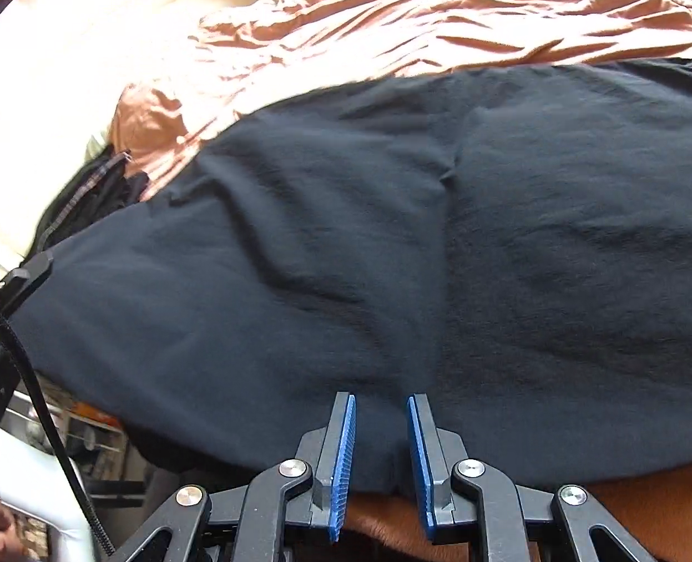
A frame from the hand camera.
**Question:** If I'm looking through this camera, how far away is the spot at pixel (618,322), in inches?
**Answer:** 3.9 in

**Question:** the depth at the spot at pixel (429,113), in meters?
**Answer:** 0.187 m

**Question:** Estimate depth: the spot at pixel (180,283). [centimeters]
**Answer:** 17.3 cm

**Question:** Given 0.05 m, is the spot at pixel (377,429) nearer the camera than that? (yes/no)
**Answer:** no

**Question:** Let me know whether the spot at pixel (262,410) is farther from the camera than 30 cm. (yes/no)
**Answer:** no

